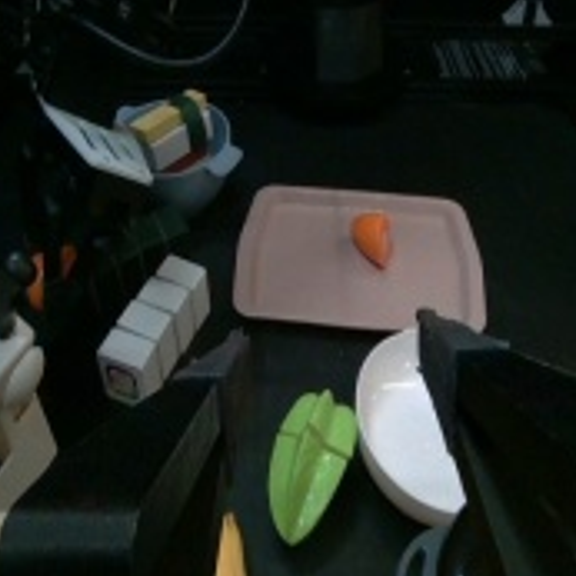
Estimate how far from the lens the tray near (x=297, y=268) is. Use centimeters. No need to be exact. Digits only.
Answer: 52
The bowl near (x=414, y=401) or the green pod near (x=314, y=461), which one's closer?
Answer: green pod
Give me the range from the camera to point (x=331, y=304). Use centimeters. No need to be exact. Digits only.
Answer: 49
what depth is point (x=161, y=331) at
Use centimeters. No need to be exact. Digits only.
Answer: 41
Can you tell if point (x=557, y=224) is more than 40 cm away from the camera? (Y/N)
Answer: Y
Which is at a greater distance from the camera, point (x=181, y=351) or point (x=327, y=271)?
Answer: point (x=327, y=271)
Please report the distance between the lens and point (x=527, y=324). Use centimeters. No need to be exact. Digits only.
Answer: 48
